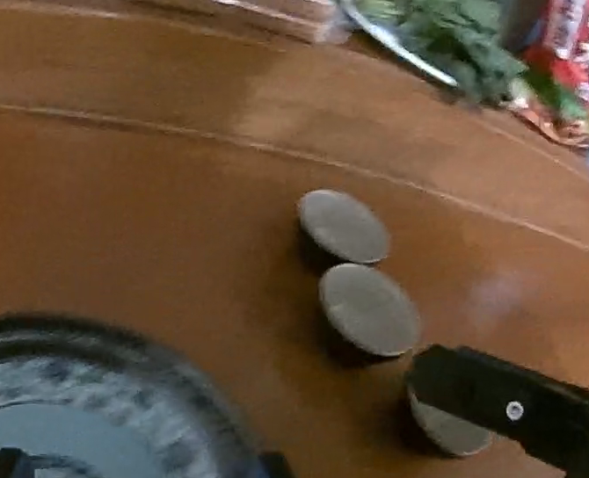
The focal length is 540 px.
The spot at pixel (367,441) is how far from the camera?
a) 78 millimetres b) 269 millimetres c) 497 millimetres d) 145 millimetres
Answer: b
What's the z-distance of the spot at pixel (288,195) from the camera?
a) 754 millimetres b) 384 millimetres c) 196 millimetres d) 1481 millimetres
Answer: b
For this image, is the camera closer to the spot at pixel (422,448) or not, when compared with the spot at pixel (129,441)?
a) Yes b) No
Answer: b
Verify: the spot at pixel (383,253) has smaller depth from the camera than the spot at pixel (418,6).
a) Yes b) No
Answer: a
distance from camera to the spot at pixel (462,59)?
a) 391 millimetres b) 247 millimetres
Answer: a
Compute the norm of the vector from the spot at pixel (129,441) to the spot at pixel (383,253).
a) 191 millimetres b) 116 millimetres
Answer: a
